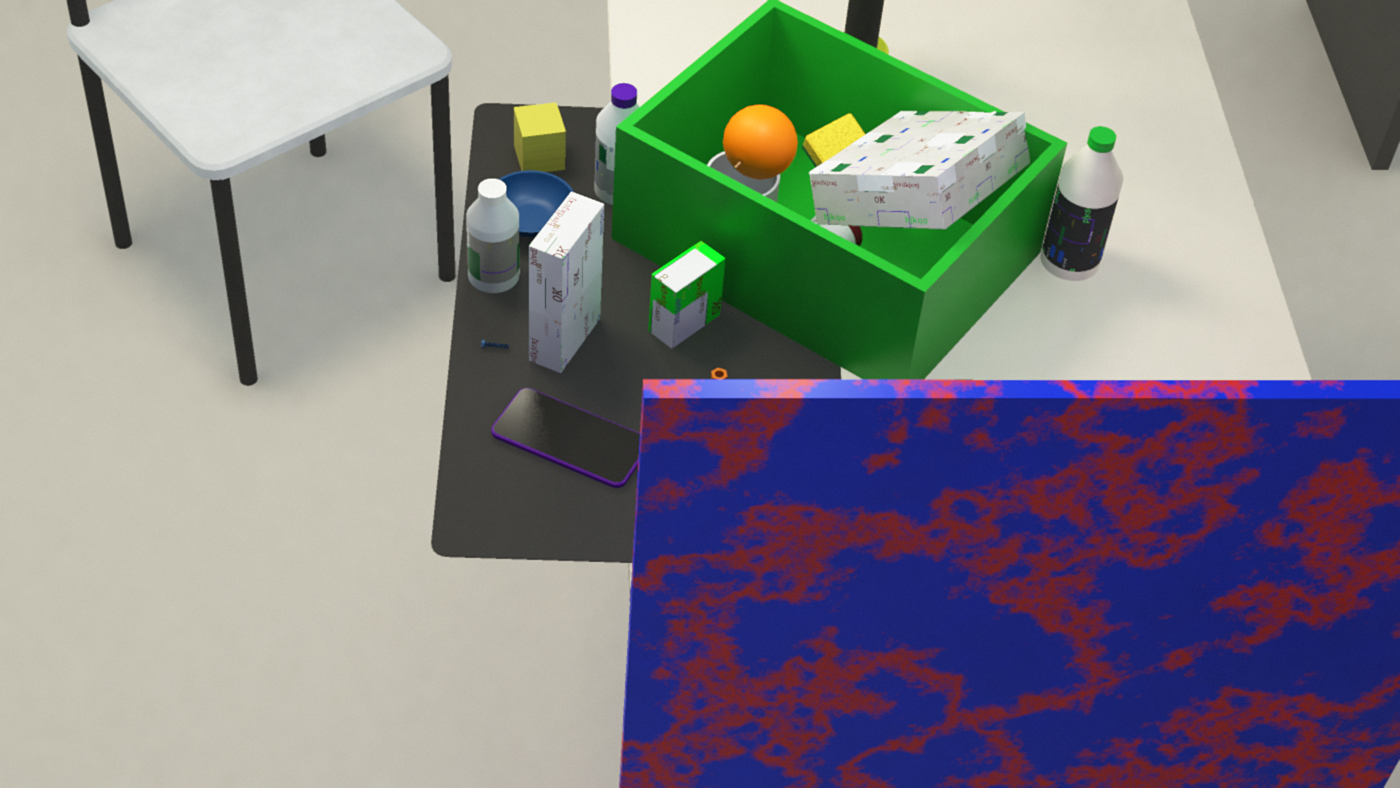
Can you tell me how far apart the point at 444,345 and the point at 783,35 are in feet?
3.574

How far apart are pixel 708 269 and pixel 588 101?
5.201 ft

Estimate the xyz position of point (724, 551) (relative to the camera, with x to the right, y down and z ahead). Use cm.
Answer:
(2.1, 13.6, 185.0)

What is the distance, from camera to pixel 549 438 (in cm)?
224.4

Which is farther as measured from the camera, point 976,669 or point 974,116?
point 974,116

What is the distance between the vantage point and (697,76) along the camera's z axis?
95.03 inches

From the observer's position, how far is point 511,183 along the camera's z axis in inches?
97.79

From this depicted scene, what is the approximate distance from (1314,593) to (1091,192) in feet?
1.956

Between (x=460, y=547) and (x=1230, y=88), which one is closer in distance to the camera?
(x=460, y=547)

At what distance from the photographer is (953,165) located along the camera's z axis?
223.6cm

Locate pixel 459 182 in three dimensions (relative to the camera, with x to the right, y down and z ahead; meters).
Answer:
(-0.413, -0.364, 3.671)

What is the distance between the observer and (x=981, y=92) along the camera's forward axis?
2.680 metres

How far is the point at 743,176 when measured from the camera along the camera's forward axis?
95.90 inches

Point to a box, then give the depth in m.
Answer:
(565, 281), 2.221 m

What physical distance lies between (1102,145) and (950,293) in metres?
0.248

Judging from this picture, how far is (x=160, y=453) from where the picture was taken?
323.1 cm

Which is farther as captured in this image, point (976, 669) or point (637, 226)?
point (637, 226)

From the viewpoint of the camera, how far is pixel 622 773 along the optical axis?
2109mm
